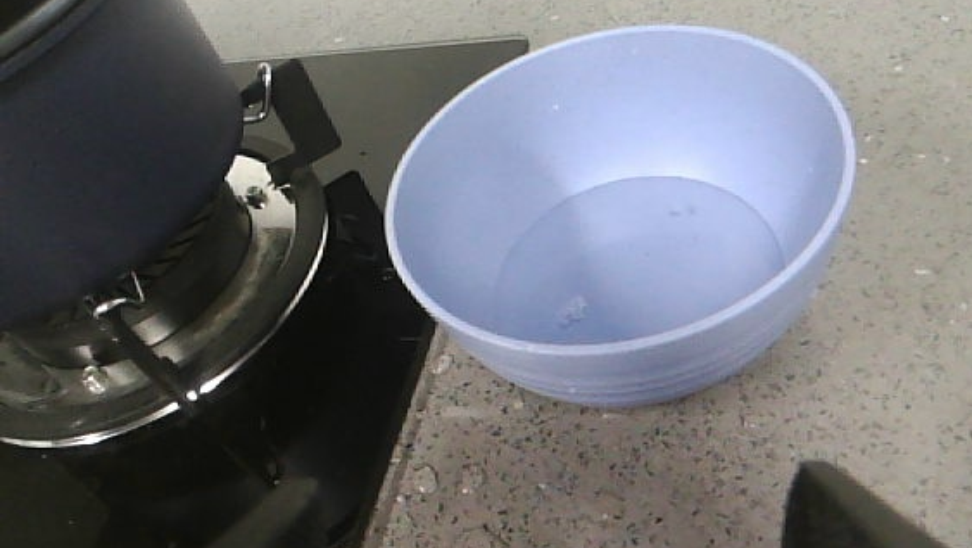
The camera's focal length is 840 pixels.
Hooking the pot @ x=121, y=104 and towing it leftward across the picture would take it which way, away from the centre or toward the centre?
away from the centre

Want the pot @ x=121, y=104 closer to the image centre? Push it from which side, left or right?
left

